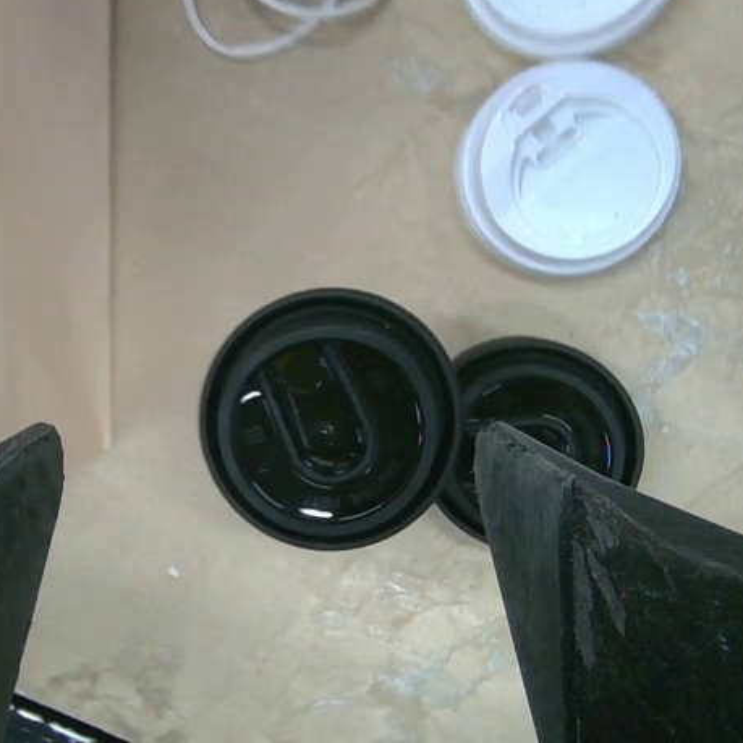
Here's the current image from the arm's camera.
Quick one: tapping the black lid near (331, 436) to move it farther from the white lid near (568, 156). right or left side, as seen in the image?
Right.
If a vertical line through the gripper splits the frame and I delete the piece lacking the white lid near (568, 156), is it the left or right piece that gets deleted?
Left.
